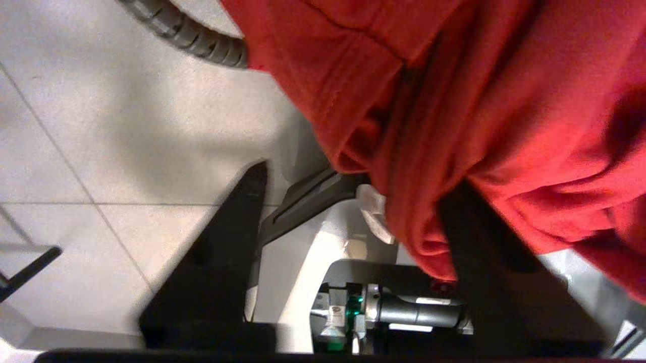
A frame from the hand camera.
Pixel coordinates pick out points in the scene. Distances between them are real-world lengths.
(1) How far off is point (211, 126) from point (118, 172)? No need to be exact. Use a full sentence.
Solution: From point (118, 172) to point (211, 126) it is 260 millimetres.
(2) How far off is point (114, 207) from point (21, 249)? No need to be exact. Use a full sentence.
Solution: From point (21, 249) to point (114, 207) it is 406 millimetres.
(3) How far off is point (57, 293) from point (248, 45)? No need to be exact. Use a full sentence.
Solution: From point (248, 45) to point (57, 293) it is 1280 millimetres.
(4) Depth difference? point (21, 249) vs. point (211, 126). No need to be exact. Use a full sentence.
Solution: The front-to-back separation from point (211, 126) back to point (21, 249) is 314 millimetres.
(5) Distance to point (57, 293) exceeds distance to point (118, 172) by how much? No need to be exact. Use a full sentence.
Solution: The extra depth of point (57, 293) over point (118, 172) is 346 millimetres.
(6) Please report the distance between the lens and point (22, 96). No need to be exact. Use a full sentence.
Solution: Point (22, 96) has a depth from the camera of 598 millimetres.
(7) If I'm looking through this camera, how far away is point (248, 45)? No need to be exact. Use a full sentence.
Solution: Point (248, 45) sits 127 millimetres from the camera.
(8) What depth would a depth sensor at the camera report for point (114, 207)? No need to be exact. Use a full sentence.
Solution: Measured from the camera, point (114, 207) is 755 millimetres away.
